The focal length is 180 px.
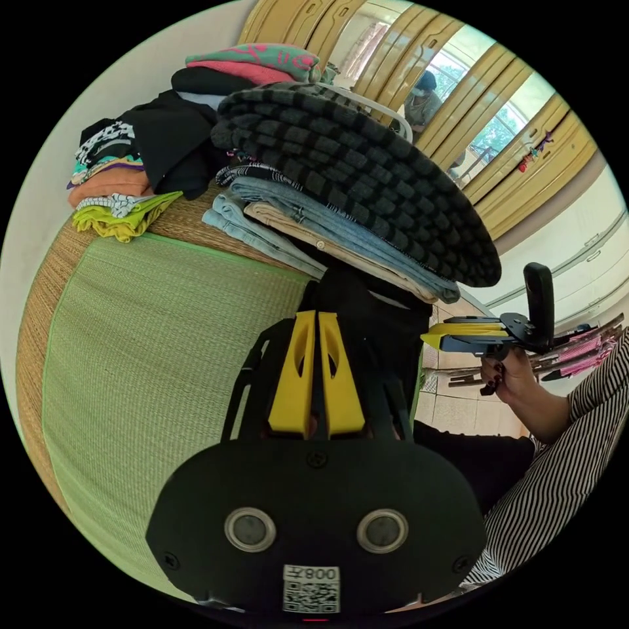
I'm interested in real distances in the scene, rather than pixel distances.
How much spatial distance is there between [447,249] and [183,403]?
489mm

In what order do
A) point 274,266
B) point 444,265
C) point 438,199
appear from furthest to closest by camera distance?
1. point 274,266
2. point 444,265
3. point 438,199

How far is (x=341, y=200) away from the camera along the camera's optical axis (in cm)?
20.2

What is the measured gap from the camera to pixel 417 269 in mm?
301

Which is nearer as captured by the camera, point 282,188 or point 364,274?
point 282,188

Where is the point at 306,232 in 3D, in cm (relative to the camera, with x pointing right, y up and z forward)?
(-1.8, 15.3, 29.9)

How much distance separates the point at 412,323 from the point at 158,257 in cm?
54.0

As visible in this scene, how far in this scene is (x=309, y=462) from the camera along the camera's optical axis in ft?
0.15

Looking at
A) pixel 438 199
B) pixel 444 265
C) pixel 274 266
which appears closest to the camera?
pixel 438 199

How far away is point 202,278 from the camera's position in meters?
0.30

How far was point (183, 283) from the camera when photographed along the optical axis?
284mm

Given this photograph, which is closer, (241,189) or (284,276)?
(241,189)

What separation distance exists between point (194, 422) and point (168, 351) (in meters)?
0.12

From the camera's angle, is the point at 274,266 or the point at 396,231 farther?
the point at 274,266

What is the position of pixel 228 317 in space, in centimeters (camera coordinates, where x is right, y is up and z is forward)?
(-15.2, 0.6, 30.0)

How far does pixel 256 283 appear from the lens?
13.09 inches

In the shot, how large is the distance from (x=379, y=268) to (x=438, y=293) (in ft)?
0.48

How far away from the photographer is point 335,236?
28.1 cm

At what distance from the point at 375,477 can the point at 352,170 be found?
25.8 cm

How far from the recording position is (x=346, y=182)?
18.7 cm

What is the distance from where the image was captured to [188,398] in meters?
0.24

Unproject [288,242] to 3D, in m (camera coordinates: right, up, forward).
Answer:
(-0.054, 0.149, 0.333)

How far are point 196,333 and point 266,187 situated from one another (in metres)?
0.26
